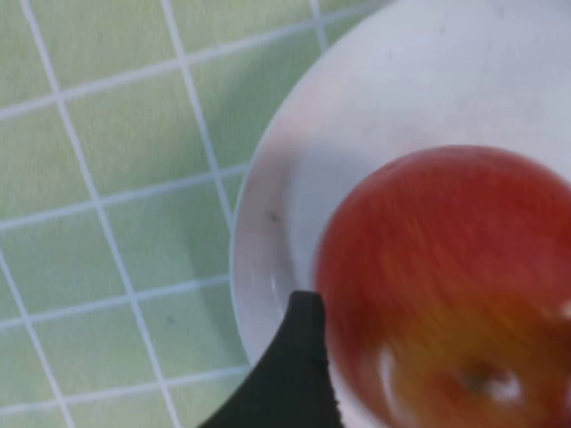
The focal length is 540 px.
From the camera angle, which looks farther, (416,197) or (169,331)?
(169,331)

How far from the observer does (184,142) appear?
197mm

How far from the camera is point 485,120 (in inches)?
7.05

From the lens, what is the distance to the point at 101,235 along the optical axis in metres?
0.212

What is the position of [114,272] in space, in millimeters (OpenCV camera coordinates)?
(-67, 20, 216)

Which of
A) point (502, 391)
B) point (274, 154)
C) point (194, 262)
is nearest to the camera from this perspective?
point (502, 391)

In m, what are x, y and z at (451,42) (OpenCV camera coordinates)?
(0.054, -0.057, 0.173)

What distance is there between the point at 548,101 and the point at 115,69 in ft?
0.481

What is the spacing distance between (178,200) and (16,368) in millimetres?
109

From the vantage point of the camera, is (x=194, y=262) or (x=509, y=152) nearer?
(x=509, y=152)

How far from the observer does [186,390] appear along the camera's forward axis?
228mm

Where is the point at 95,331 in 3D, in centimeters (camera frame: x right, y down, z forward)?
(-7.7, 4.6, 22.5)

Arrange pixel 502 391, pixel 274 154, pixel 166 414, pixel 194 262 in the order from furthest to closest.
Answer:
pixel 166 414 > pixel 194 262 > pixel 274 154 > pixel 502 391

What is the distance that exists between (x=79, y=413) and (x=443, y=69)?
8.03 inches

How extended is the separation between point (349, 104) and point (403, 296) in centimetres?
9.1

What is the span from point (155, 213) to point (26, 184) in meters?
0.052

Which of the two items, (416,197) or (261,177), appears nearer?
(416,197)

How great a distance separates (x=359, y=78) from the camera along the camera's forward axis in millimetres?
177

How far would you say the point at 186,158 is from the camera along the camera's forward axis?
0.652ft

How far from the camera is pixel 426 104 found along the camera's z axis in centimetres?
18.0

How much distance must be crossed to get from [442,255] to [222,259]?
11.5 centimetres

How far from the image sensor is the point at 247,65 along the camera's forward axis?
0.186 meters

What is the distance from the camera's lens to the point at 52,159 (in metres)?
0.205
